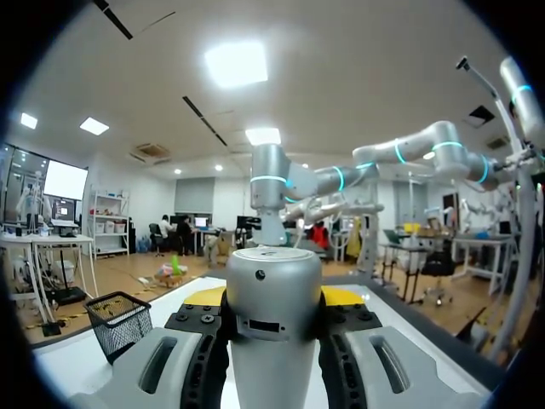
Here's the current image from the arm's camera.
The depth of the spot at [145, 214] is 4.41 meters.
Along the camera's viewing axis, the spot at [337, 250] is 4.85 meters out.
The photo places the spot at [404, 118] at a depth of 2.08 meters.
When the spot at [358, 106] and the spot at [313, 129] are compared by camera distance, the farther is the spot at [313, 129].
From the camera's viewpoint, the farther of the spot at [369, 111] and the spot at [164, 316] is the spot at [369, 111].
